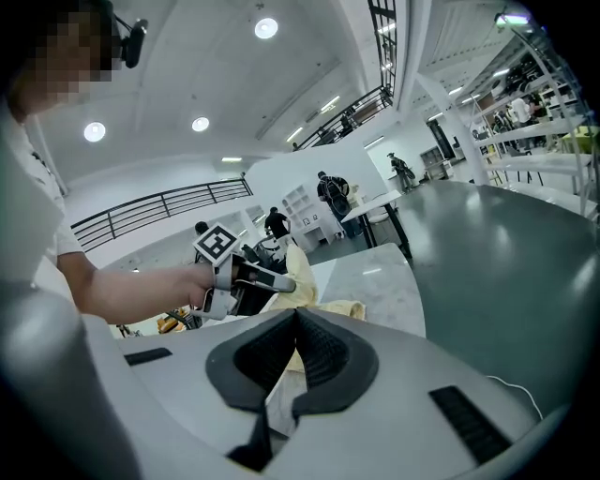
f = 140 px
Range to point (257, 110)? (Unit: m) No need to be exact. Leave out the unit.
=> 4.9
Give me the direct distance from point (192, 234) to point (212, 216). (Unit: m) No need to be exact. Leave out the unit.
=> 0.9
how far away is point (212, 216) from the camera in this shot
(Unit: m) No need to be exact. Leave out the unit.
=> 3.9
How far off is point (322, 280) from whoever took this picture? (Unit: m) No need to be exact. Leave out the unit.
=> 0.6
